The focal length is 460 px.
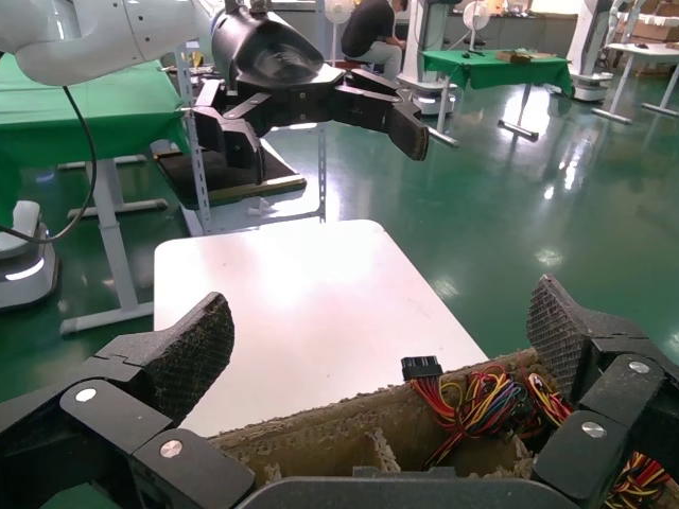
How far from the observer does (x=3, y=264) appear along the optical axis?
68.40 inches

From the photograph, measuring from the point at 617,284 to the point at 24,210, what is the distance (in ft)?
8.840

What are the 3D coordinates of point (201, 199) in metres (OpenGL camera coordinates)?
(-0.498, 0.197, -1.679)

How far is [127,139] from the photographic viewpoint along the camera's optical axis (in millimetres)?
1423

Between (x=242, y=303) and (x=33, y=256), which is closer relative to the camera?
(x=242, y=303)

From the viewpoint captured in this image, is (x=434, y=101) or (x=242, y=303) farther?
(x=434, y=101)

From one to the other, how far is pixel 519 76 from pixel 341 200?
84.55 inches

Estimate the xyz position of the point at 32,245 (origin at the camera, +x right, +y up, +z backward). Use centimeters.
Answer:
(-117.0, 3.4, -177.0)

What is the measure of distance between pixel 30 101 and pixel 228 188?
72.1 cm

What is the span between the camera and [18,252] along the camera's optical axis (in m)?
1.719

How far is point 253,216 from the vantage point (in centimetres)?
186.7

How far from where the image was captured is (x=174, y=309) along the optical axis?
945 millimetres

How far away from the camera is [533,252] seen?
2.460 m

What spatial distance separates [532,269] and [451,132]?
214.5cm

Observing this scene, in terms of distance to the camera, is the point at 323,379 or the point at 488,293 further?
the point at 488,293

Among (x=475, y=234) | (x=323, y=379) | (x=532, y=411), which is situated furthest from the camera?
(x=475, y=234)

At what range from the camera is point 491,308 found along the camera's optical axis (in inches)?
80.89

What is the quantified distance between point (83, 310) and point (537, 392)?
1.876 meters

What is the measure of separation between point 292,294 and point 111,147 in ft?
2.723

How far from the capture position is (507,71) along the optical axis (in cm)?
379.6

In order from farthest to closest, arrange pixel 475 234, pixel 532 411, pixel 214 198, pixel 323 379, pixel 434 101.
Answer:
1. pixel 434 101
2. pixel 475 234
3. pixel 214 198
4. pixel 323 379
5. pixel 532 411

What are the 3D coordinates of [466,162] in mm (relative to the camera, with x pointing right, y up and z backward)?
(965, 697, -3506)

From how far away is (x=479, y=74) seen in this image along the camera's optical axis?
3706mm
